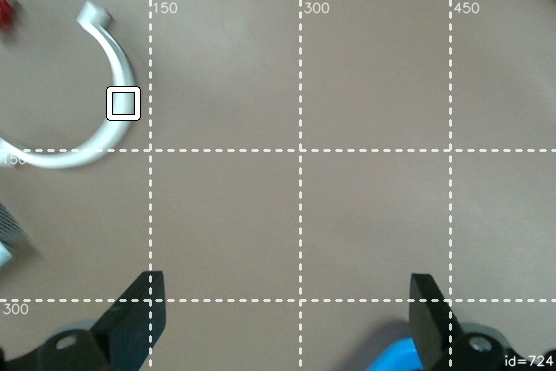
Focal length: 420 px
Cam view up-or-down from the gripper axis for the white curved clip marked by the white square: Up
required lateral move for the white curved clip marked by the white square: Left
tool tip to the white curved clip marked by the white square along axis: 28.1 cm
